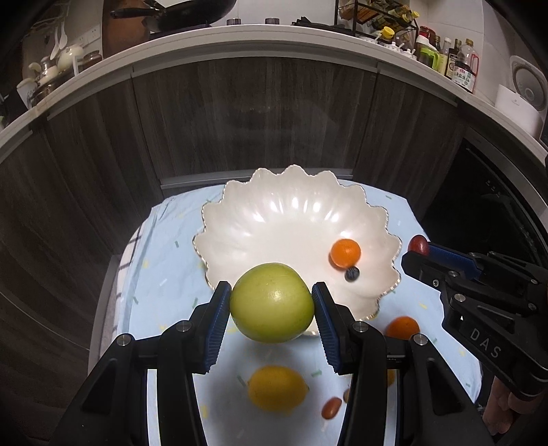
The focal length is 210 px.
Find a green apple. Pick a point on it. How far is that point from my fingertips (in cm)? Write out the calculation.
Where the fingertips would meet: pixel (270, 288), depth ≈ 13.1 cm
Green apple: pixel (272, 302), depth ≈ 9.6 cm
Ahead = object depth − fingertip depth = 9.6 − 13.1 = -3.5 cm
Right of the fingertips ≈ 0.1 cm
Down from the fingertips ≈ -0.2 cm
Total distance = √(ahead² + right² + down²) = √((-3.5)² + 0.1² + (-0.2)²) = 3.5 cm
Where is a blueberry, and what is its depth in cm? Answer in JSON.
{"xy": [352, 274], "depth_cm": 28.0}
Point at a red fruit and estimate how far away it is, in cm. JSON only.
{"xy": [419, 244], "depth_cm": 13.4}
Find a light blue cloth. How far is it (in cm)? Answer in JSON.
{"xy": [164, 274], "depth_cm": 28.6}
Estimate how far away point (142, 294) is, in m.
0.258
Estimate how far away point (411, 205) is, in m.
0.733
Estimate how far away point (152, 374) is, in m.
0.189
